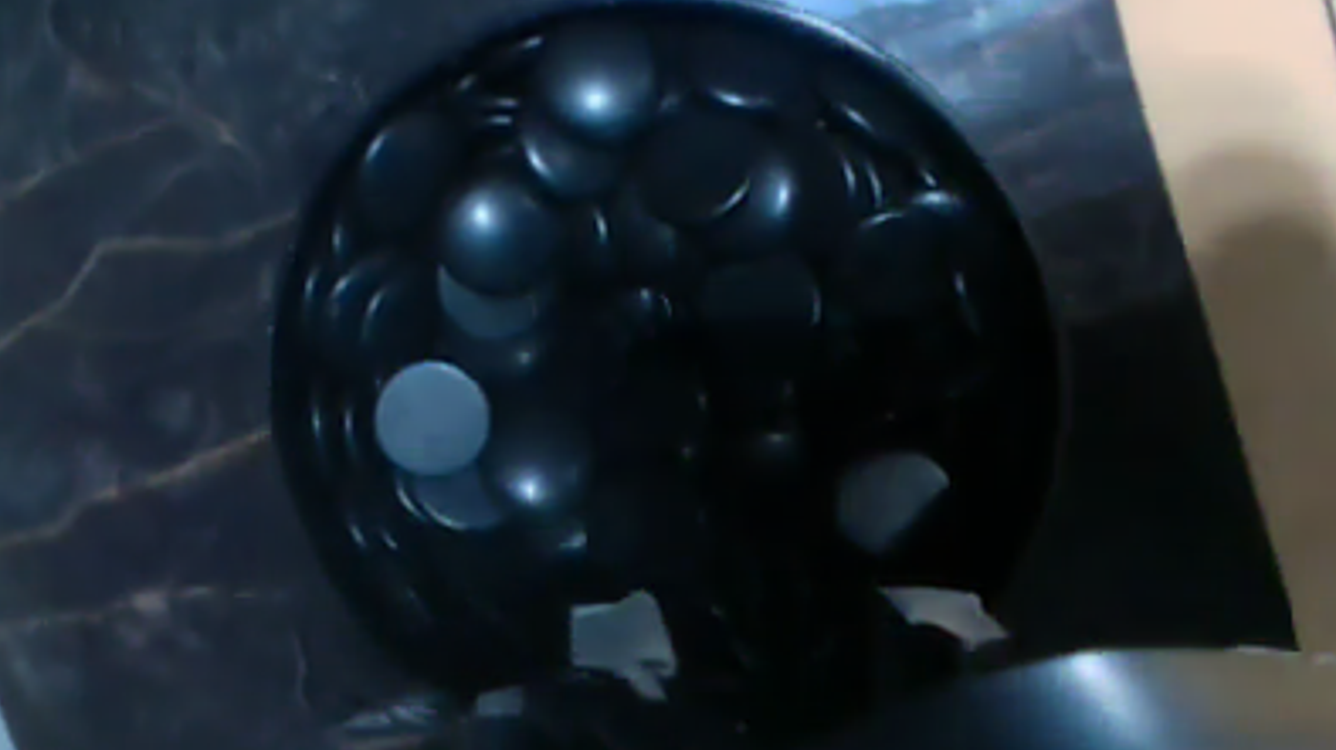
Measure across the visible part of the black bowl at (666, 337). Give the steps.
True span ≈ 12.5 cm
Edges: (277, 329), (1056, 366)
Span in the image = √((1056 - 277)² + (366 - 329)²) = 780 px
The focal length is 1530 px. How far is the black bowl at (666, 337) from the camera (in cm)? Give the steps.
Distance = focal length · true span / span in the image = 1530 · 12.5 / 780 = 24.5 cm
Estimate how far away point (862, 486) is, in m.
0.25
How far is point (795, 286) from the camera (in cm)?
24.8
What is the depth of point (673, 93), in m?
0.24
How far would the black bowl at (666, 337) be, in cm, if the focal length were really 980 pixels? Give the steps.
Distance = focal length · true span / span in the image = 980 · 12.5 / 780 = 15.7 cm
